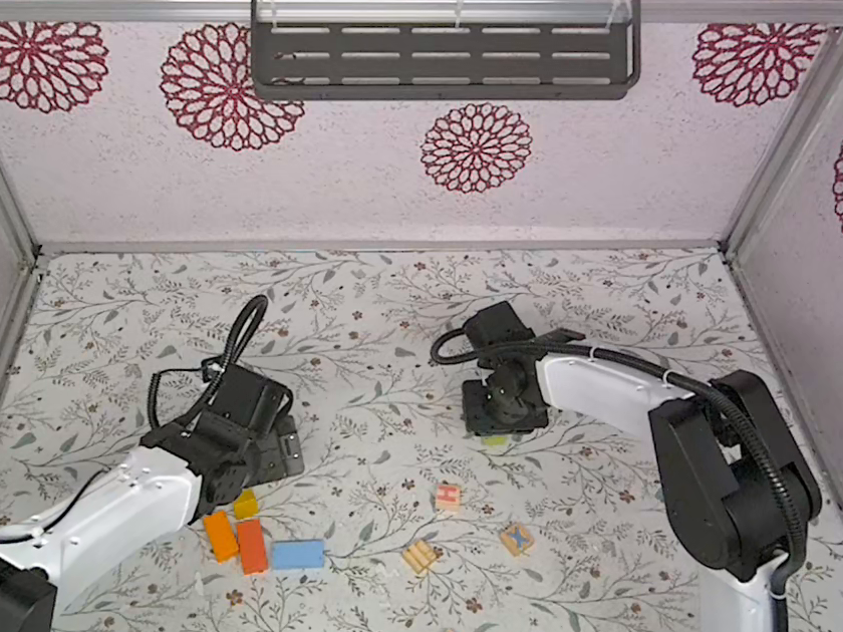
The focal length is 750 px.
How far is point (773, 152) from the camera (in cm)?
113.2
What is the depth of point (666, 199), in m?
1.227
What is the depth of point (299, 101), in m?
1.084
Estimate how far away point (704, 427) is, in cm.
55.0
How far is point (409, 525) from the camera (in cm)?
93.4
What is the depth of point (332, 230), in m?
1.266
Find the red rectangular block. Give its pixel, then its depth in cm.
(249, 534), 92.1 cm
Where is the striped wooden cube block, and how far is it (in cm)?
(419, 555), 89.4 cm
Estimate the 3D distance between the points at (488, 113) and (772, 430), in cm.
67.6
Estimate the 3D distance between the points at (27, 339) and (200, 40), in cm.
51.0
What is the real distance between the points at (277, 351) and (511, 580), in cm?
45.4
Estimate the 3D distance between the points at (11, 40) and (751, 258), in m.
1.193
